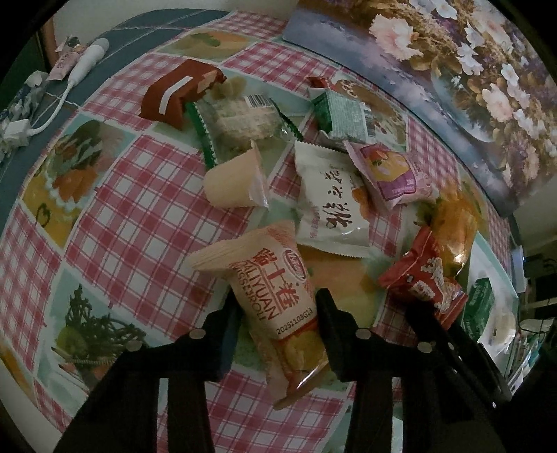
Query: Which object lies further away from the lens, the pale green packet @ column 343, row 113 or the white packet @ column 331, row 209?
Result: the pale green packet
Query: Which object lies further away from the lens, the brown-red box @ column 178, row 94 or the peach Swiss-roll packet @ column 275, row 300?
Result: the brown-red box
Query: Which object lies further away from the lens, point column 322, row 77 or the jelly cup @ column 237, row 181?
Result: point column 322, row 77
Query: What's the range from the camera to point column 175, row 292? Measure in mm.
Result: about 121 millimeters
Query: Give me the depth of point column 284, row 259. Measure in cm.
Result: about 10.3 centimeters
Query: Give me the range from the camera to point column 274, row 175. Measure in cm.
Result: about 15.7 centimeters
